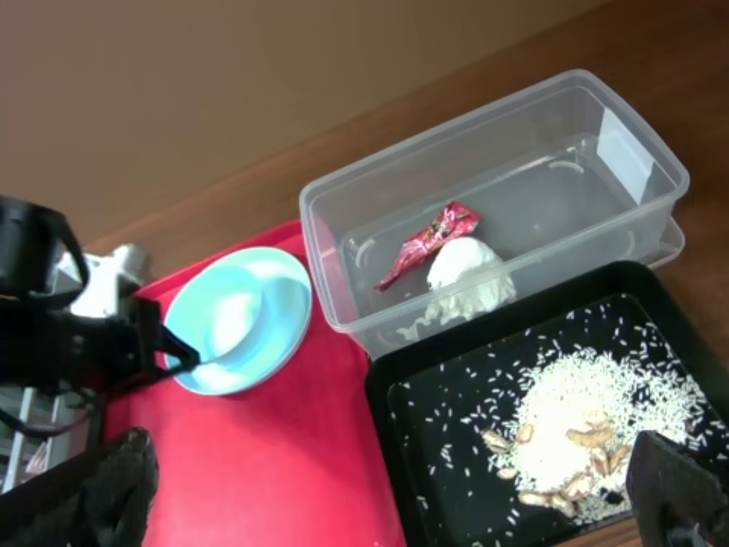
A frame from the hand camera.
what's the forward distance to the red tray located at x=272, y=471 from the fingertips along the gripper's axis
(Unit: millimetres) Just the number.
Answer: 268
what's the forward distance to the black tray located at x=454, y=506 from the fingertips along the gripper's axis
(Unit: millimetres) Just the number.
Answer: 212
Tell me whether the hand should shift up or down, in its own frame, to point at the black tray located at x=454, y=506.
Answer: down
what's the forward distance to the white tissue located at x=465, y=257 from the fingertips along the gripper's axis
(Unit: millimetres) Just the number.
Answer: 365
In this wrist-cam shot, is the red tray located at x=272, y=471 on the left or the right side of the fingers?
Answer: left
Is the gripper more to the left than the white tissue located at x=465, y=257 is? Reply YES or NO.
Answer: YES
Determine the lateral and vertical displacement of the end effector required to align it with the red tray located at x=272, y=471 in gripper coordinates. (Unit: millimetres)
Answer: 113 to the left and 289 down
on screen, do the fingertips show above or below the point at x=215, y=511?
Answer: above
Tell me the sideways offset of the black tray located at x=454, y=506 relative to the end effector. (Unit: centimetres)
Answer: 5.0 to the right
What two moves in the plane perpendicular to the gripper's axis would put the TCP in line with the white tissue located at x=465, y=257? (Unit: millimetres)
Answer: 68 to the right and 113 down
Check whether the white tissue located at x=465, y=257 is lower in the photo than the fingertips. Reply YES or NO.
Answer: NO
